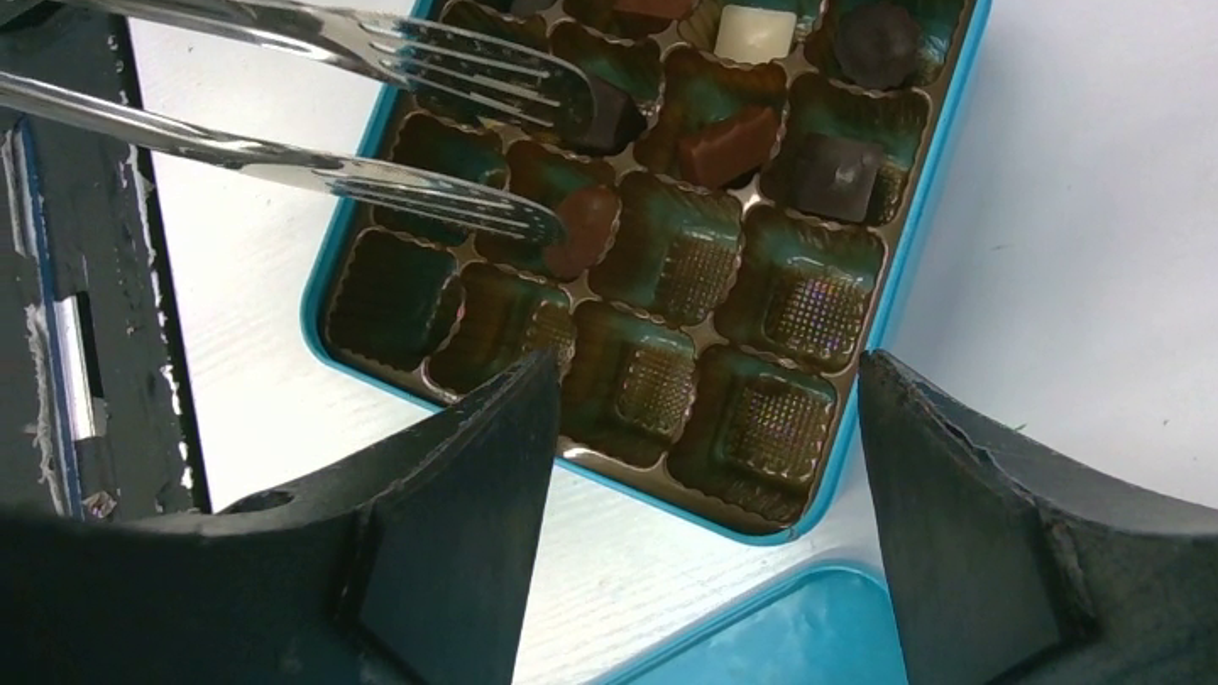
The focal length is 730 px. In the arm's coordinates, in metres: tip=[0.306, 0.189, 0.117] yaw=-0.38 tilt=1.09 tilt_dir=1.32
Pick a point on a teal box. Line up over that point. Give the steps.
Teal box: pixel (709, 330)
Going straight down, the gripper lands at: (778, 386)
Offset right in the picture ≈ -0.014 m
Offset up in the picture ≈ 0.014 m
Picture right, in the arm's axes = (cos(yaw), sin(yaw)) = (cos(-0.38), sin(-0.38)) = (0.929, -0.371)
Picture up, in the arm's axes = (-sin(yaw), cos(yaw)) = (0.371, 0.929)
Move = offset right × picture right + offset up × picture up = -0.014 × (0.929, -0.371) + 0.014 × (0.371, 0.929) = (-0.008, 0.018) m
Target = tip + move = (0.306, 0.189) + (-0.008, 0.018) = (0.298, 0.207) m
Distance to move = √((-0.008)² + 0.018²) = 0.01970 m
Lined up before moving (within 0.02 m)? 0.01970 < 0.02, so yes
